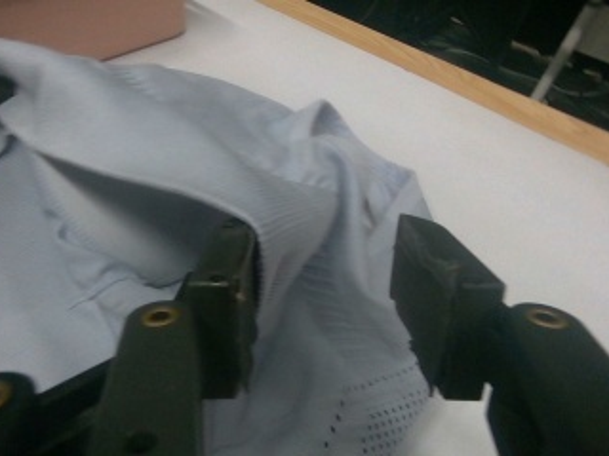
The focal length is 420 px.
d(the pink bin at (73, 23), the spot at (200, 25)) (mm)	150
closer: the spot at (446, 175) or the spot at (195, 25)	spot at (446, 175)
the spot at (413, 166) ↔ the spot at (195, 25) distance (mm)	295
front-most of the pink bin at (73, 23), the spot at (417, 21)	pink bin at (73, 23)
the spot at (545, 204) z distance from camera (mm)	317
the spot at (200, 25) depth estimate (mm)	449
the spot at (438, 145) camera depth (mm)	350
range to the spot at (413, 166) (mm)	329
